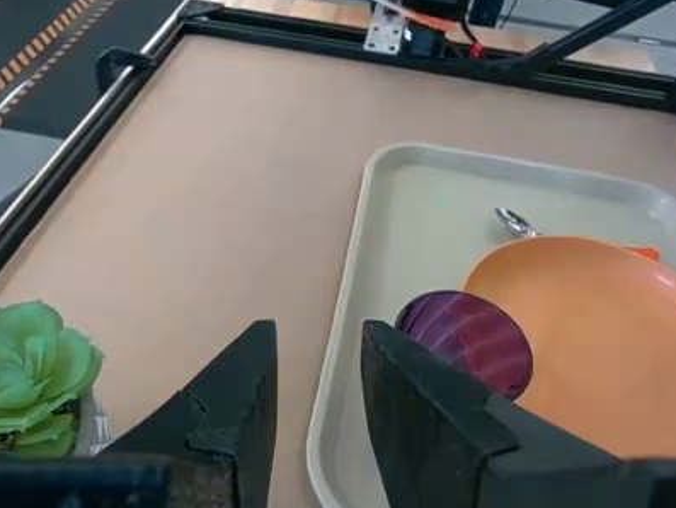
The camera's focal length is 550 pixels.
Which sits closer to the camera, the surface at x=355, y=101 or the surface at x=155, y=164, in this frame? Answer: The surface at x=155, y=164
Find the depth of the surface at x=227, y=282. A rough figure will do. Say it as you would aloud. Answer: Fifty-two centimetres
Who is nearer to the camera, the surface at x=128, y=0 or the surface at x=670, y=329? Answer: The surface at x=670, y=329
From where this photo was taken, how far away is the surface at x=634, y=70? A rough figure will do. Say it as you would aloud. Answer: Eighty-four centimetres
